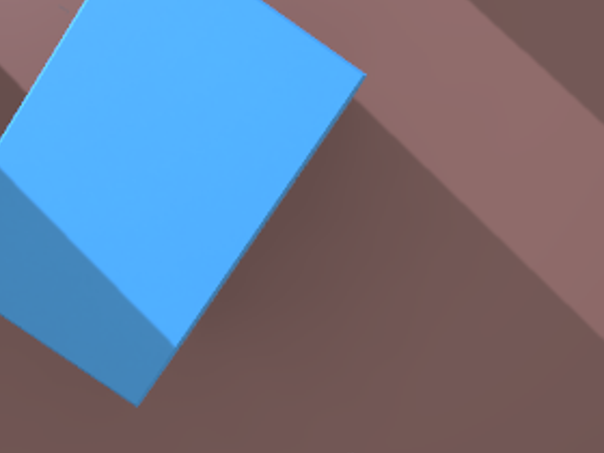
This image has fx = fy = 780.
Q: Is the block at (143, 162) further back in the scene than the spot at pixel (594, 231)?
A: no
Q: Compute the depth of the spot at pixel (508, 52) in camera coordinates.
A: The camera sees the spot at pixel (508, 52) at a depth of 4.9 inches.
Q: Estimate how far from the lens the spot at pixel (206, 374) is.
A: As far as I can tell, the spot at pixel (206, 374) is 5.2 inches from the camera.
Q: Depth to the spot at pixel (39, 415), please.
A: The spot at pixel (39, 415) has a depth from the camera of 5.2 inches.
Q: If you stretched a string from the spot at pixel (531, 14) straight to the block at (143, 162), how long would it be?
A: As the crow flies, the spot at pixel (531, 14) to the block at (143, 162) is 2.7 inches.
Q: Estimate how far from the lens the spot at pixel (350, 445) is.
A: The camera is separated from the spot at pixel (350, 445) by 5.2 inches.
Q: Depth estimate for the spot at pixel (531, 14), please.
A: The picture puts the spot at pixel (531, 14) at a depth of 4.9 inches.
